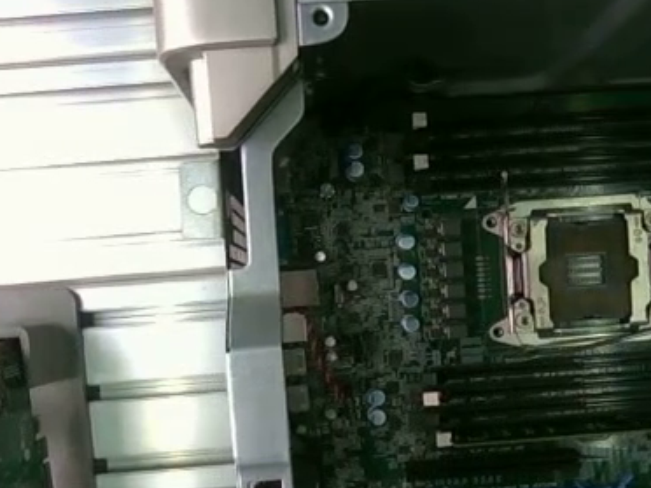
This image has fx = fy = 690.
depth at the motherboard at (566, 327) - 34.7cm
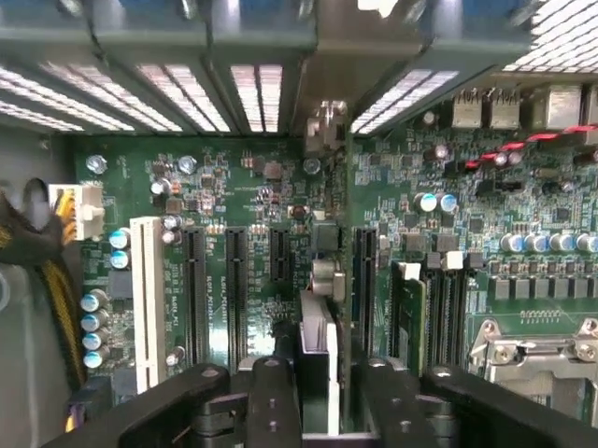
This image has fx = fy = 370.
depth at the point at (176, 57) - 7.5cm
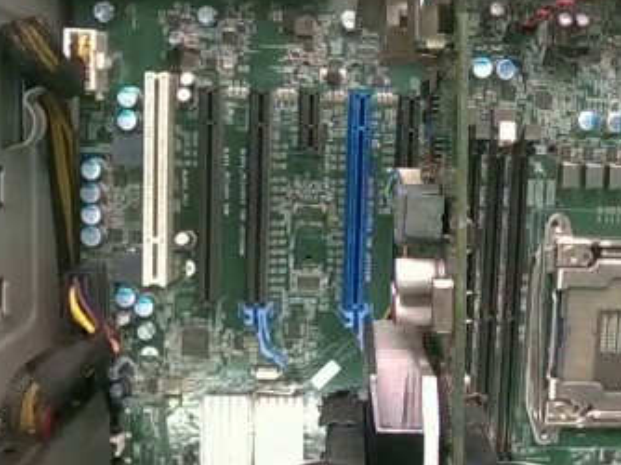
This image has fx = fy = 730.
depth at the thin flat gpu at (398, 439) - 11.9cm
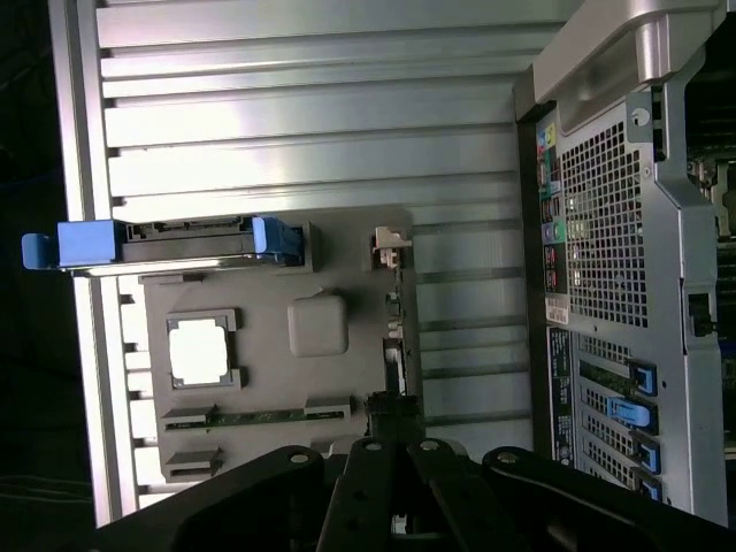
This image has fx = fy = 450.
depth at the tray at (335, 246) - 36.5cm
